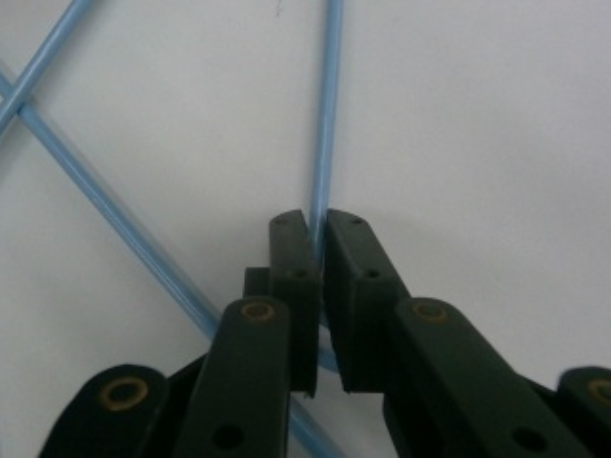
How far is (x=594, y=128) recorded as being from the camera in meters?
0.118

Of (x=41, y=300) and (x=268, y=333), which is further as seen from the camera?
(x=41, y=300)

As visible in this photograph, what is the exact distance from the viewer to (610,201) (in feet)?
0.378

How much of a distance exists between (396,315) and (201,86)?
86mm

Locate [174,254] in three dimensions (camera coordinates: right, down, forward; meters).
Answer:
(-0.036, 0.007, 0.110)

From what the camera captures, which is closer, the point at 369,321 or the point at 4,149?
the point at 369,321

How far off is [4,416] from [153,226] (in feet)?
0.208

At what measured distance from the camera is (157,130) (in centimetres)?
11.6

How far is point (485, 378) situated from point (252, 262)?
0.067 m

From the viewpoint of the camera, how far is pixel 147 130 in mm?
115

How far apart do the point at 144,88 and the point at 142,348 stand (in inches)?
2.88

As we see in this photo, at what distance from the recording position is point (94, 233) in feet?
0.364

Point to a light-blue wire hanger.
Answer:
[329, 105]

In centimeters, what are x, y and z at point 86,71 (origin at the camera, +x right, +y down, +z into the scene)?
(-6.5, -4.7, 11.8)

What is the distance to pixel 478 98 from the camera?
0.119 m

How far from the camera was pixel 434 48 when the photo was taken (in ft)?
0.397

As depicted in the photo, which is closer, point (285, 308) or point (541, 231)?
point (285, 308)

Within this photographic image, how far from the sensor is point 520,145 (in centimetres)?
11.7
